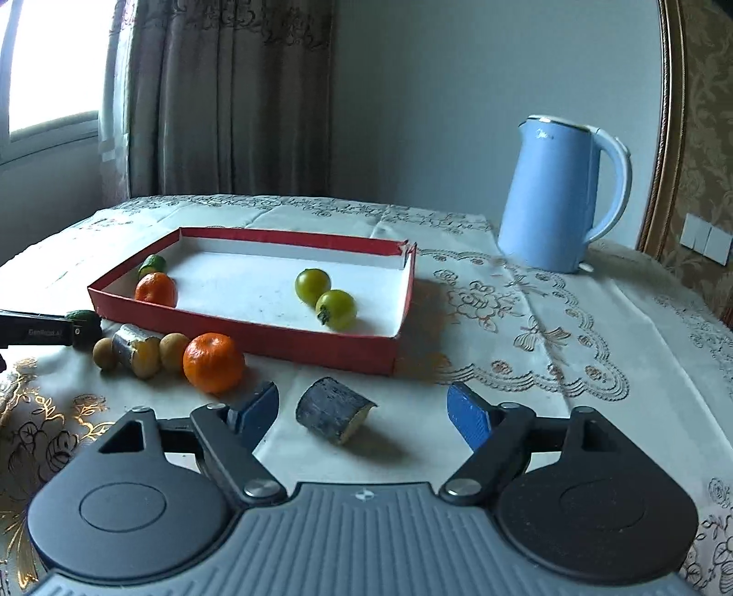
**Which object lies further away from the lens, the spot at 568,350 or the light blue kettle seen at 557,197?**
The light blue kettle seen at 557,197 sits farther back.

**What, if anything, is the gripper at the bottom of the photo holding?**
Nothing, its jaws are open

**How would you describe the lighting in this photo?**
The room is somewhat dim, with bright daylight coming in from the left.

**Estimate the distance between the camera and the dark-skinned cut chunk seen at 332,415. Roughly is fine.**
Looks like 178 mm.

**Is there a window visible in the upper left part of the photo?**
Yes, part of a bright window is visible there.

